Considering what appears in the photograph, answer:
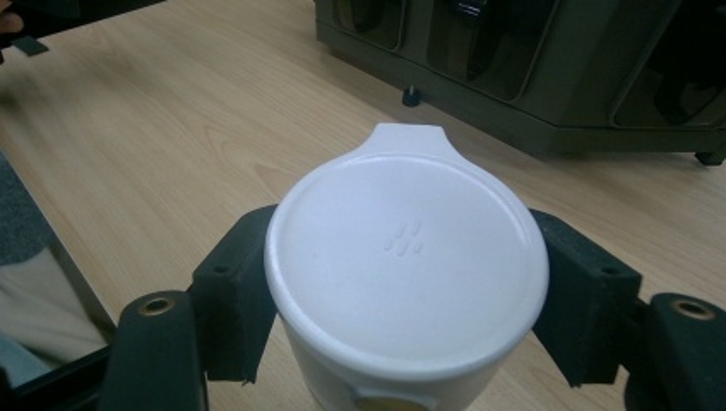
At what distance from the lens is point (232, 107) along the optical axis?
13.98 inches

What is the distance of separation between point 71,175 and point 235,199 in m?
0.140

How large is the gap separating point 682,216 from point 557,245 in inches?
11.80

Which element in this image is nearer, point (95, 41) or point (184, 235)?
point (184, 235)

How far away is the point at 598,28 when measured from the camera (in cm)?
21.6

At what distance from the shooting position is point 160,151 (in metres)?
0.310

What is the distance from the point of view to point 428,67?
29.9cm

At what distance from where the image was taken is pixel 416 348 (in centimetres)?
6.6

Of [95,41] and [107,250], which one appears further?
[95,41]

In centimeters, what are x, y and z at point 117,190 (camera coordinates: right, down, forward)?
(-18.5, -1.1, 28.0)

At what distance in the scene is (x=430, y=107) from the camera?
355 millimetres

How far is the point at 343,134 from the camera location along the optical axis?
1.070 feet

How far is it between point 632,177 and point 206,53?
0.455 metres

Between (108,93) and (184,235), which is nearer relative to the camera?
(184,235)

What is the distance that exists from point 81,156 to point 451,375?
35.5 cm

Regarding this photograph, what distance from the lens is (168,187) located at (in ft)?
0.922

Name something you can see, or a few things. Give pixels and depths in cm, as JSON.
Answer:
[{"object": "upright white-lidded jar", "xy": [406, 257], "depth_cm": 7.9}]

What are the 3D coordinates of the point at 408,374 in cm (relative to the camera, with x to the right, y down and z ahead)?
(0.8, 2.8, 6.3)
